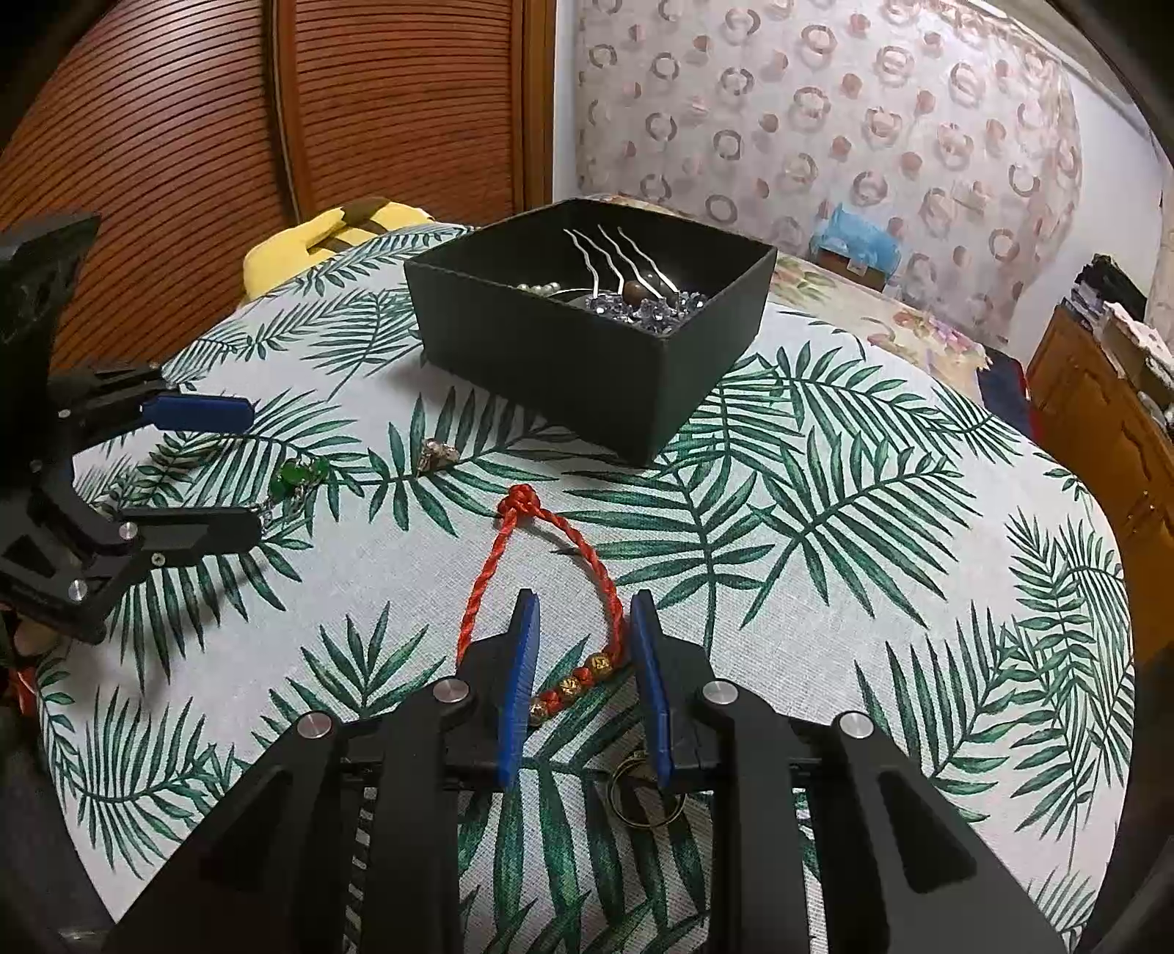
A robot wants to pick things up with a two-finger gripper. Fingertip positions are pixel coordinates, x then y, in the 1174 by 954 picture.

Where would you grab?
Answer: [[277, 474], [329, 481]]

